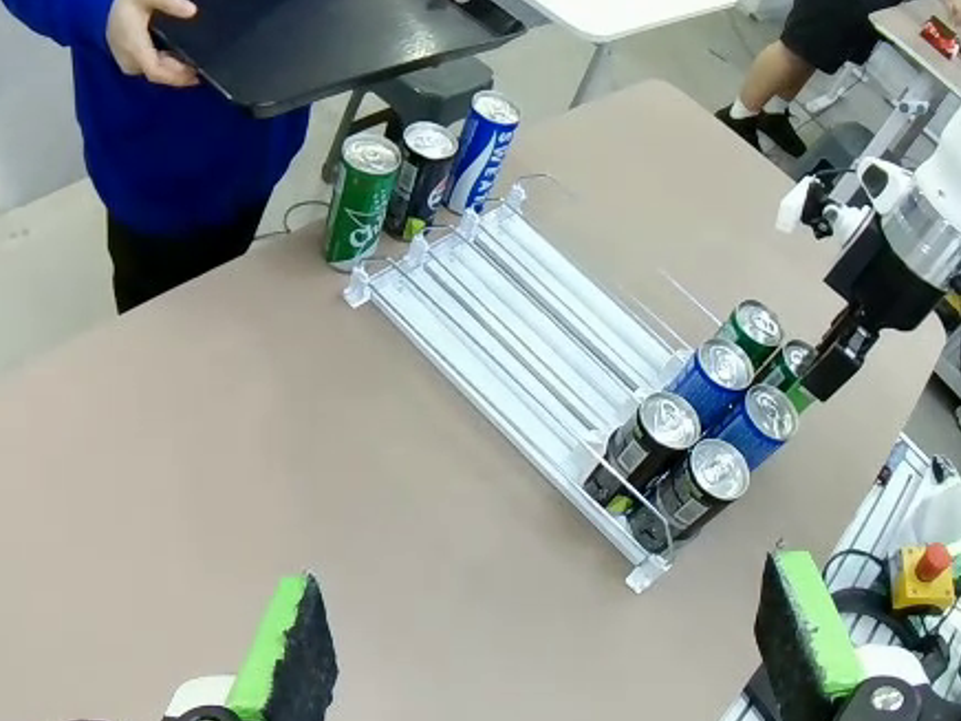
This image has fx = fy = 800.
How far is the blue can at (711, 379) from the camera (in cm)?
64.5
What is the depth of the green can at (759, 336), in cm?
70.2
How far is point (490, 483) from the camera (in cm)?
67.0
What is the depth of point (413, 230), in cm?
80.3
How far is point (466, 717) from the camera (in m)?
0.549
